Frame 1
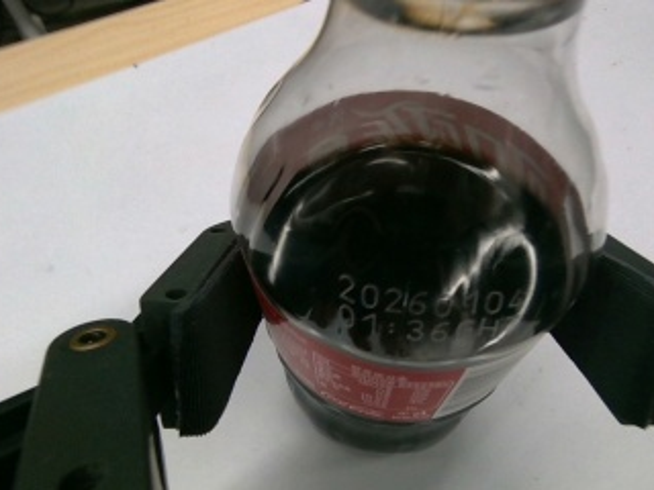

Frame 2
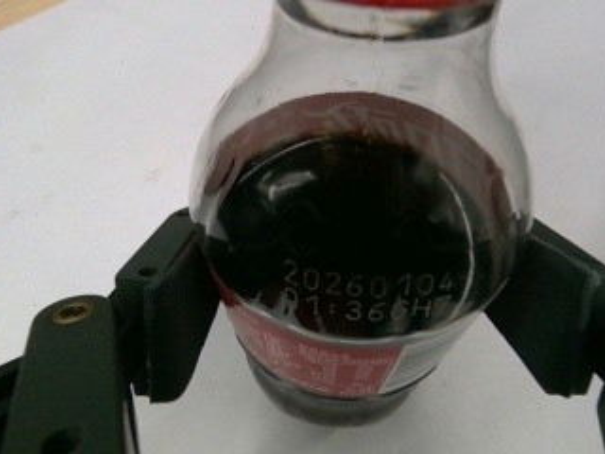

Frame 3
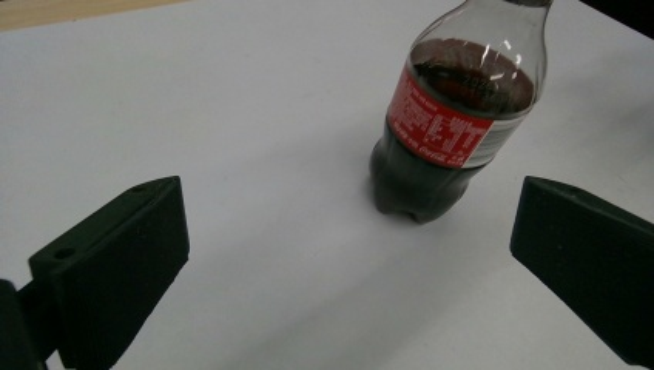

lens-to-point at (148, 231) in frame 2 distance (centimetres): 22.6
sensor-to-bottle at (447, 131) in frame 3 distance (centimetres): 15.3
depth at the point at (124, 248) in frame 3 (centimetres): 6.7
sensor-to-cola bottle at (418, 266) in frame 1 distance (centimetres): 6.5
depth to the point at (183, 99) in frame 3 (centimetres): 26.4
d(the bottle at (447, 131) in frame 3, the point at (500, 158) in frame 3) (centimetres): 14.5
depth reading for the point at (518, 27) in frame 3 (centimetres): 14.0
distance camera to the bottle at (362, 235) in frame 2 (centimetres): 6.6
